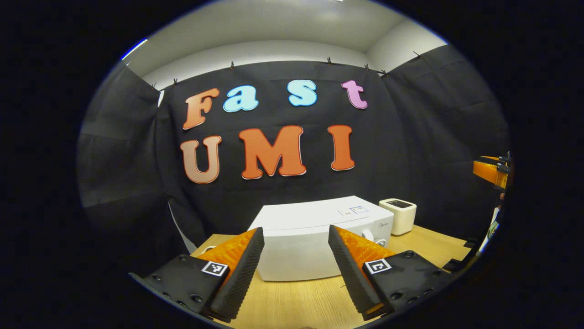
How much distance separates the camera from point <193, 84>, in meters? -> 0.781 meters
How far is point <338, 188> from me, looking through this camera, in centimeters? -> 79.1 centimeters
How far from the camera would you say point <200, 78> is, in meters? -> 0.793 meters
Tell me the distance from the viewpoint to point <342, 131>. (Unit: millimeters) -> 804 millimeters
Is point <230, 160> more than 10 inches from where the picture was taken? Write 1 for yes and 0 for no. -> 1
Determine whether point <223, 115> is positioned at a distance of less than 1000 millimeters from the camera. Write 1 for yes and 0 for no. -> 1
